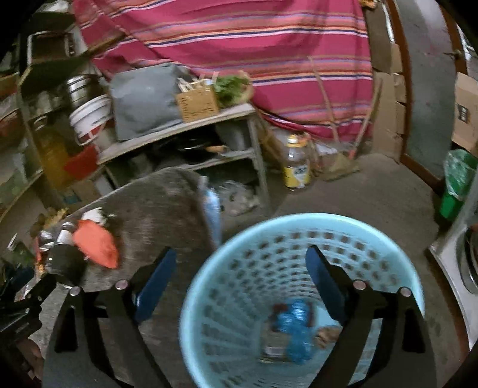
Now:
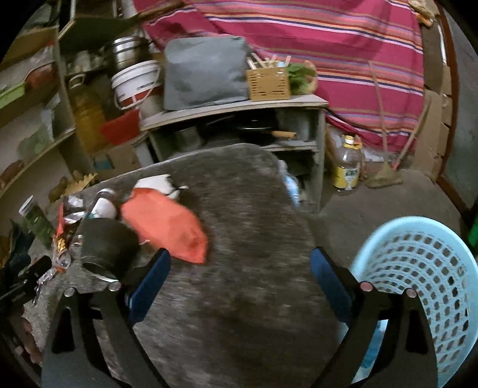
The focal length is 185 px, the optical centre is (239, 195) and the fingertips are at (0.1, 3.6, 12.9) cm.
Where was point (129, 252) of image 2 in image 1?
[80, 266]
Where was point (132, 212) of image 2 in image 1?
[80, 238]
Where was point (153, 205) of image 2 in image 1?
[91, 231]
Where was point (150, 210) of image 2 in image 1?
[89, 235]
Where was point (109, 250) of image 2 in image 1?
[67, 265]
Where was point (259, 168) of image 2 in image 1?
[168, 190]
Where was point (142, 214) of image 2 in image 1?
[85, 238]
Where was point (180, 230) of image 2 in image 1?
[103, 247]
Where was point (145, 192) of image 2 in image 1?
[86, 222]
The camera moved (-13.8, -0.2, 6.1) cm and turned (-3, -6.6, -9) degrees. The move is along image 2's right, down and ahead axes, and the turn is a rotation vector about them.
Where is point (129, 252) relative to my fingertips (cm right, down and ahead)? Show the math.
In image 1: (80, 266)
Lens distortion: too large to triangulate
Estimated depth ≈ 19.8 cm
Right of the camera ≈ -14.2 cm
Down from the camera ≈ 7.3 cm
From the fingertips = (right, down, depth) − fingertips = (-14.2, 7.3, 19.8) − (0.1, 3.6, 12.9) = (-14.3, 3.7, 6.9) cm
Would closing now pinch that exact spot? no
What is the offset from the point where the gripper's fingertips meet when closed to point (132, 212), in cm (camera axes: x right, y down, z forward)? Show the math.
In image 1: (80, 238)
Lens distortion: too large to triangulate
Estimated depth ≈ 22.2 cm
Right of the camera ≈ -14.7 cm
Down from the camera ≈ 2.3 cm
From the fingertips = (right, down, depth) − fingertips = (-14.7, 2.3, 22.2) − (0.1, 3.6, 12.9) = (-14.8, -1.3, 9.3) cm
Would closing now pinch that exact spot? no
